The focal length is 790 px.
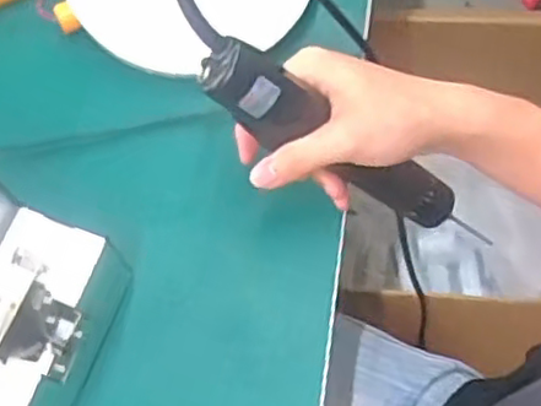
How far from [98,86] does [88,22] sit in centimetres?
4.4

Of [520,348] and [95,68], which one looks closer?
[95,68]

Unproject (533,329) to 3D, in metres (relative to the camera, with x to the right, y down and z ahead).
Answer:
(0.282, 0.134, 0.859)

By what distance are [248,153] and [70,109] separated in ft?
0.46

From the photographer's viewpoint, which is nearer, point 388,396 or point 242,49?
point 242,49

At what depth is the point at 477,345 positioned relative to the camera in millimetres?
870

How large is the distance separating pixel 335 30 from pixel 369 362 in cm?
28.4

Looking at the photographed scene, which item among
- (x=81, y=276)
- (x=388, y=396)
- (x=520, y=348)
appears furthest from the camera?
(x=520, y=348)

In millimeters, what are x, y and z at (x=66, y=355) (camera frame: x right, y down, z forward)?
(-109, 81, 428)

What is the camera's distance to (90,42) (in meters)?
0.54

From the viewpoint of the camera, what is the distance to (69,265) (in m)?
0.43

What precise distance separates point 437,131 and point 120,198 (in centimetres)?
21.0

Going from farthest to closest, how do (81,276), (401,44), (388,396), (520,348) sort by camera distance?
(401,44) > (520,348) > (388,396) > (81,276)

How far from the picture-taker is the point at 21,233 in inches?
16.95

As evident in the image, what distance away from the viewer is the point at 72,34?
1.793 ft

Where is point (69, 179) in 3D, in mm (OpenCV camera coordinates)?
(-134, -16, 522)

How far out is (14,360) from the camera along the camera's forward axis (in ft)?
1.35

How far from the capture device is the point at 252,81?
16.99 inches

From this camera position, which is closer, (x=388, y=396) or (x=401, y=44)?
(x=388, y=396)

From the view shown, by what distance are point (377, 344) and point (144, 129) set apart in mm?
281

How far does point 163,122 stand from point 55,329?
0.17 m

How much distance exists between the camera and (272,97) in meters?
0.44

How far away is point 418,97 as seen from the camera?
460 millimetres
